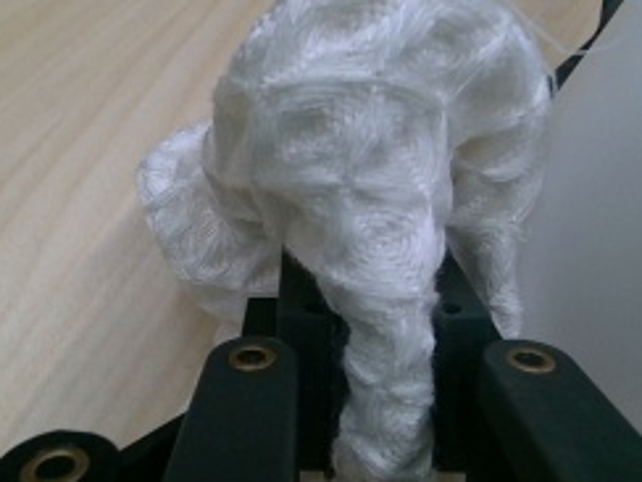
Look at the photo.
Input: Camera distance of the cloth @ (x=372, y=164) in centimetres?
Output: About 7.6 cm.
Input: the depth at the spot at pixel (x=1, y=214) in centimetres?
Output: About 17.0 cm.
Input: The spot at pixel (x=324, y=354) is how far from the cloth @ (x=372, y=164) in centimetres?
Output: About 2.7 cm.
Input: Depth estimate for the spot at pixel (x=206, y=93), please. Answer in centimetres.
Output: About 20.6 cm.
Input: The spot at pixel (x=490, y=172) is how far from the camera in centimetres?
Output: About 8.9 cm.
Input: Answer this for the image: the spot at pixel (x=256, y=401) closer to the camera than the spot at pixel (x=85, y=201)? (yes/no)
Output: Yes.
